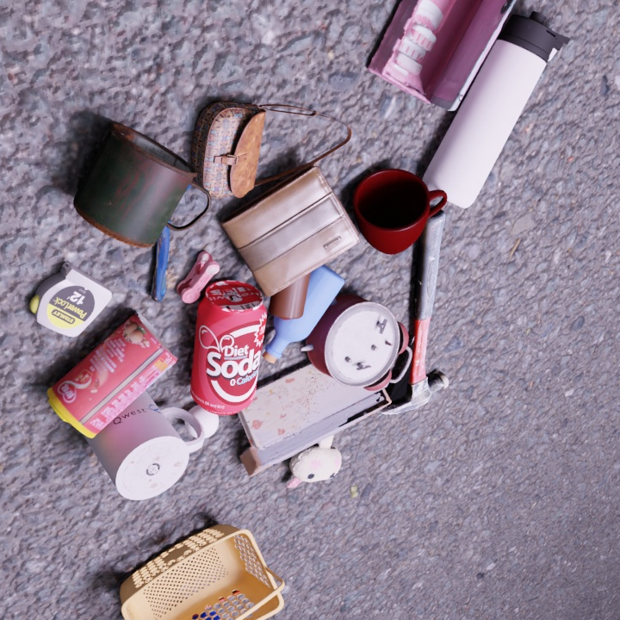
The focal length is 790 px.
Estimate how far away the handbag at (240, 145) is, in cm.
80.5
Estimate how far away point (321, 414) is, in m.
1.00
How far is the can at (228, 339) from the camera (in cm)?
87.8
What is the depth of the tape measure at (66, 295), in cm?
76.3
